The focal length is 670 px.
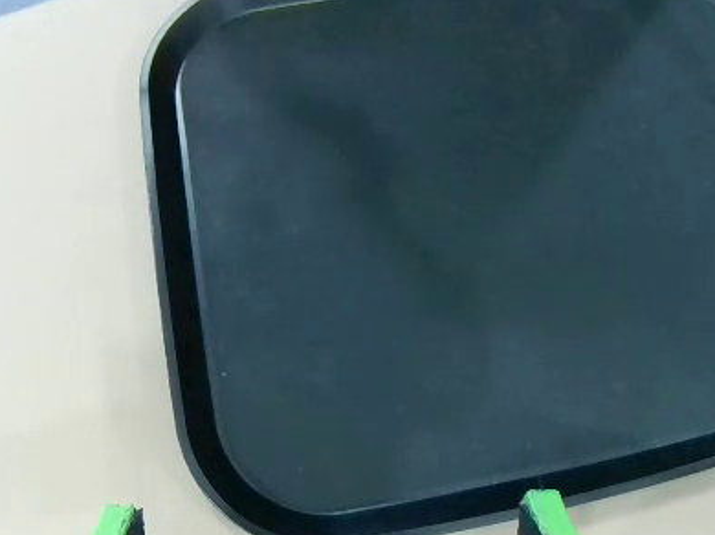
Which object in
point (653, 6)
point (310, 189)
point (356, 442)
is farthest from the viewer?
point (653, 6)

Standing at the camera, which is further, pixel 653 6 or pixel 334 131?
pixel 653 6

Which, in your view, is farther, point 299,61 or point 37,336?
point 299,61

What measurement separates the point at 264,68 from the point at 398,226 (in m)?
0.100

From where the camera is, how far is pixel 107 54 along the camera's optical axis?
1.014ft

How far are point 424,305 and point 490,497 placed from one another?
3.31 inches

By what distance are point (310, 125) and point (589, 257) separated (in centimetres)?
13.8

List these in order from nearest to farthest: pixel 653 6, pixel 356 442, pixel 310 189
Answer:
pixel 356 442 → pixel 310 189 → pixel 653 6

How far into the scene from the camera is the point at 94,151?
0.294 metres

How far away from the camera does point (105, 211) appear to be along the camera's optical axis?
28.6 centimetres

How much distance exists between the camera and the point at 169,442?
26.0 centimetres

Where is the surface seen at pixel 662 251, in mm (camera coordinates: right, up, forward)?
(141, 9, 287)

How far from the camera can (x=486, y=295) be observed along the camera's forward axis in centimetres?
27.8

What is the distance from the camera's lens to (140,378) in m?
0.267

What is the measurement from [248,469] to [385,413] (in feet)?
0.198

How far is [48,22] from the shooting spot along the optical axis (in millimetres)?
314

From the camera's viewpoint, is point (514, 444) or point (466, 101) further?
point (466, 101)

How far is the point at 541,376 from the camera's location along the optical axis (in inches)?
10.61

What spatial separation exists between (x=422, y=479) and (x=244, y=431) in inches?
2.93

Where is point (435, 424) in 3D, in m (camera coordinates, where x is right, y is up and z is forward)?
(0.032, -0.063, 0.263)

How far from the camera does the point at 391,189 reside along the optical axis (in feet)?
0.950

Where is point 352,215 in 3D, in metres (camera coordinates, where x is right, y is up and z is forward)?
(-0.002, 0.023, 0.286)

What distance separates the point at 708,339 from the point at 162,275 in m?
0.244
